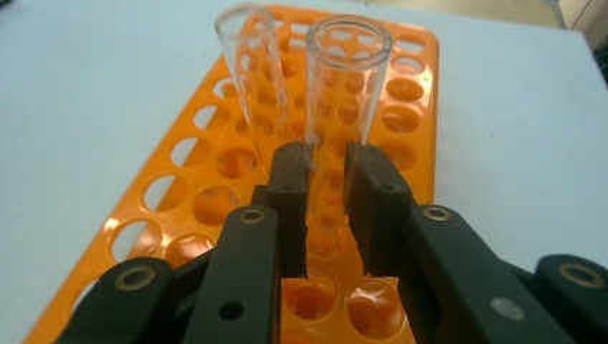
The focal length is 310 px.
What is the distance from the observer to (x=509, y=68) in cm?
25.2

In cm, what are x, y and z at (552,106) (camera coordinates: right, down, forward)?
(18.4, -4.8, 22.8)

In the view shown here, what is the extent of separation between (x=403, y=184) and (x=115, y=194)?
173mm

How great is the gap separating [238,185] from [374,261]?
69 mm

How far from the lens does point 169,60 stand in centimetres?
25.5

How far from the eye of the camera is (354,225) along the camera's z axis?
0.291ft

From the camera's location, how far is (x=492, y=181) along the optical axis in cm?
19.1

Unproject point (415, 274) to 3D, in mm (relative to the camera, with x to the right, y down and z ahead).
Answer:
(26, 24, 73)

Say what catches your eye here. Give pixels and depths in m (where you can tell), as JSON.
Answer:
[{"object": "rack", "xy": [214, 164], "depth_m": 0.136}, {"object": "clear test tube", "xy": [344, 79]}]

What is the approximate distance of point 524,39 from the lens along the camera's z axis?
0.901ft

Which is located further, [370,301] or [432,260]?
[370,301]

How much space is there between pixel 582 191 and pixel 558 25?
9.55 inches

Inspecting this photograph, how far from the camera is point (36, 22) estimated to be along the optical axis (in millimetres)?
285

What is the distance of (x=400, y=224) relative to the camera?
3.05 inches

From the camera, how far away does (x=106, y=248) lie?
0.115m

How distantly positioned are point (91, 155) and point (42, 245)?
61mm

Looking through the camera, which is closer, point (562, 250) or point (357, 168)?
point (357, 168)

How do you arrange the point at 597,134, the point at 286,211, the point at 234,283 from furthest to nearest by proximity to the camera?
the point at 597,134 → the point at 286,211 → the point at 234,283
